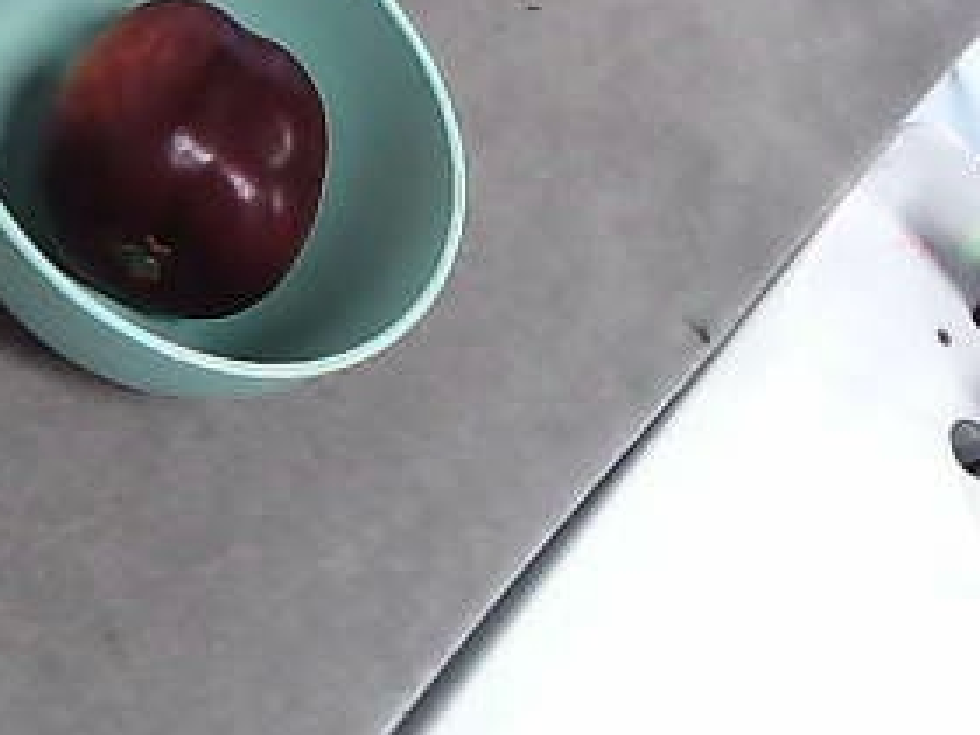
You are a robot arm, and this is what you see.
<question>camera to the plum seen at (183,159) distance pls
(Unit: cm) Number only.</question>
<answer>33.4</answer>
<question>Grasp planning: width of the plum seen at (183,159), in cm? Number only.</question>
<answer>6.3</answer>
